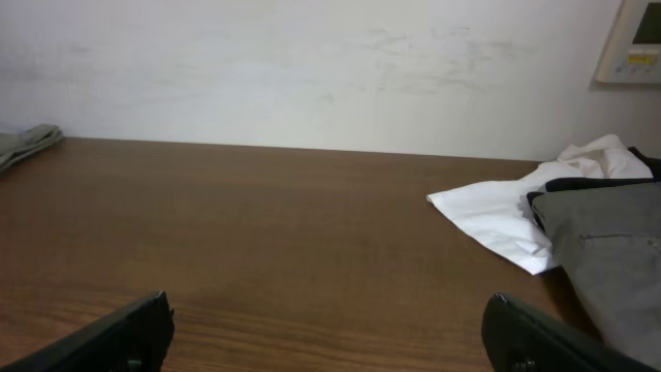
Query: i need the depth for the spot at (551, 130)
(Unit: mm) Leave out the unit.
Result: 582
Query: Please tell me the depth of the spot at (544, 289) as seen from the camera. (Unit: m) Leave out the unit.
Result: 0.331
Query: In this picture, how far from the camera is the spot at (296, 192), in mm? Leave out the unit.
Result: 501
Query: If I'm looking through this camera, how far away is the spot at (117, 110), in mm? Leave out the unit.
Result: 659
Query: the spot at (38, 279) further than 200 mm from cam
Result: Yes
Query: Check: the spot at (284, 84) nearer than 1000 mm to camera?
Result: Yes
